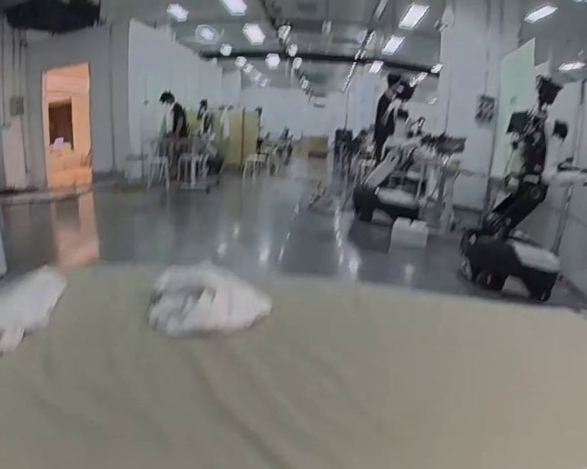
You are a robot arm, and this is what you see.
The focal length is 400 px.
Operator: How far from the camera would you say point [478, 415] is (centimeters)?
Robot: 51.2
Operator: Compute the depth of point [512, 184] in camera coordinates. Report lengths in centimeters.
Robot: 257.8
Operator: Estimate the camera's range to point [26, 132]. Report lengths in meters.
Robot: 6.213
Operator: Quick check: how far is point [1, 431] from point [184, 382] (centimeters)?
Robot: 27.8
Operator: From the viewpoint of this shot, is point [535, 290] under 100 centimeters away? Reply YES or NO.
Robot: NO.
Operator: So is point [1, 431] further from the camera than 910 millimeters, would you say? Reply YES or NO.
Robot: NO.
